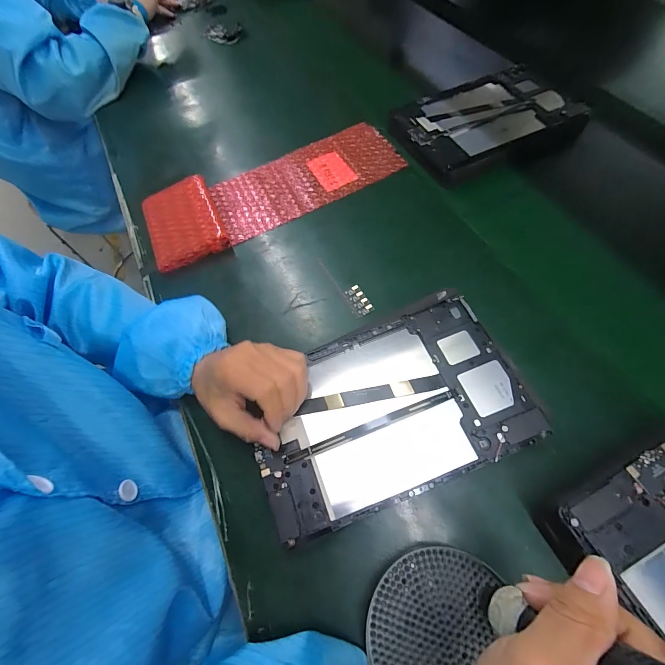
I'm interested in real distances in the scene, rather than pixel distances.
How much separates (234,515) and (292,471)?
0.234 ft

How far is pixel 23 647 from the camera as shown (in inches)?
7.16

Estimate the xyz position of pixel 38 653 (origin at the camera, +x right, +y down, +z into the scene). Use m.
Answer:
(-0.165, 0.180, 0.188)

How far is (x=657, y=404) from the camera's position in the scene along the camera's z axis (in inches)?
12.34

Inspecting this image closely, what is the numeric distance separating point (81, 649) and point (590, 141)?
730 millimetres

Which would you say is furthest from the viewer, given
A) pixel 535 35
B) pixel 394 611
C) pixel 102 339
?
pixel 535 35

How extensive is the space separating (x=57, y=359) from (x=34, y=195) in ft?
2.727

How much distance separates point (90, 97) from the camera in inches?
22.81

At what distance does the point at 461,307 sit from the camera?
13.08 inches

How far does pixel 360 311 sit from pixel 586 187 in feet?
1.185

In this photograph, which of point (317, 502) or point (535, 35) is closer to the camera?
point (317, 502)

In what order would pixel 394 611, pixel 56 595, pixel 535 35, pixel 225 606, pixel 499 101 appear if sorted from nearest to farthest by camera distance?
pixel 56 595, pixel 394 611, pixel 225 606, pixel 499 101, pixel 535 35

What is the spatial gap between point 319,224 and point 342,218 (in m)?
0.031

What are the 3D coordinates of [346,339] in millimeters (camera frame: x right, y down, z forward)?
(14, 7, 333)

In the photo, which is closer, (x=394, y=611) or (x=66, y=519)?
(x=66, y=519)

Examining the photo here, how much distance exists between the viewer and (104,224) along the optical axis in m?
0.887

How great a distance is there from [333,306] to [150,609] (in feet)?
0.984

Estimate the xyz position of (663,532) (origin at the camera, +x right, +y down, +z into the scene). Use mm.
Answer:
(217, 131, 220)

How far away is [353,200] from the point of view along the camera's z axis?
443 millimetres

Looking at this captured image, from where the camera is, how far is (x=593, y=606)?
0.477 ft

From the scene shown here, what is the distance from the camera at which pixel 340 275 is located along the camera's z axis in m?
0.397

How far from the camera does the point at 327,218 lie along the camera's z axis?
43.3cm

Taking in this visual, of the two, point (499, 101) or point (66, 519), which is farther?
point (499, 101)
